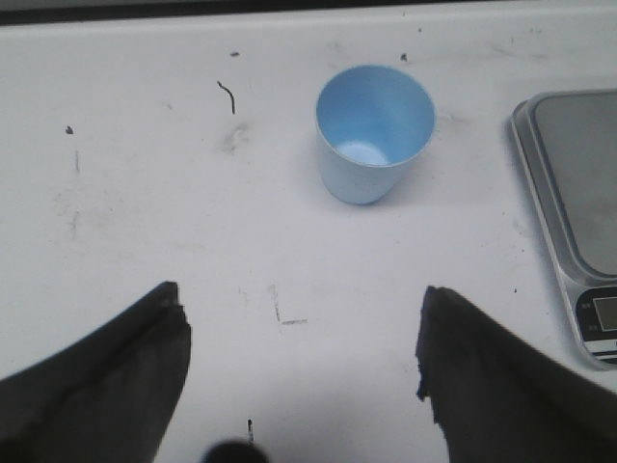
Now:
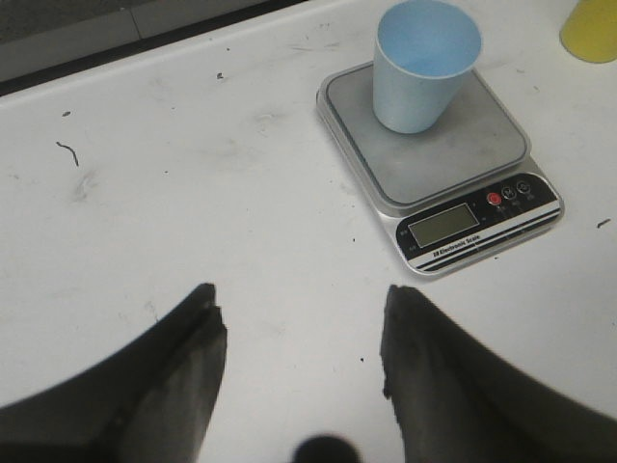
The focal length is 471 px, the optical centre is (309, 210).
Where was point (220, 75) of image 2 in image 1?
[404, 57]
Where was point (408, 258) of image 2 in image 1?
[584, 339]
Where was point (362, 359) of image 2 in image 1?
hidden
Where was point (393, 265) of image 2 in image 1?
[556, 336]
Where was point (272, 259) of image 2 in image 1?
[415, 282]
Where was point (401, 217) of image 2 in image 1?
[587, 286]
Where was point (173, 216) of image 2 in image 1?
[318, 198]
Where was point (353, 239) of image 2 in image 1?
[514, 289]
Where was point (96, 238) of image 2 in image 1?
[235, 197]
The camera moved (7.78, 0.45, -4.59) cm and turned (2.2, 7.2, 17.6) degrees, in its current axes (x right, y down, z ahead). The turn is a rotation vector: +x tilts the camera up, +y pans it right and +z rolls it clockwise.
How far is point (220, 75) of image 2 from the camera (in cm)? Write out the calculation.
Match in image 1: (404, 57)
Lens distortion: small
Without the rotation = (404, 57) rotated by (-2.2, -7.2, -17.6) degrees = (297, 66)
Shift in x = 297 − 220 = 77 px
Pixels from centre = 297 − 309 = -12 px
Depth = (focal length × move right − pixels from centre × move ahead) / shift = (471 × 7.78 − (-12) × (-4.59)) / 77 = (3664.38 − 55.08) / 77 = 3609.3 / 77 = 46.9 cm
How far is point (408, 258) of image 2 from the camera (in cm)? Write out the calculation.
Match in image 1: (584, 339)
Lens distortion: small
Without the rotation = (584, 339) rotated by (-2.2, -7.2, -17.6) degrees = (539, 273)
Shift in x = 539 − 408 = 131 px
Pixels from centre = 539 − 309 = 230 px
Depth = (focal length × move right − pixels from centre × move ahead) / shift = (471 × 7.78 − 230 × (-4.59)) / 131 = (3664.38 − (-1055.7)) / 131 = 4720.08 / 131 = 36.0 cm
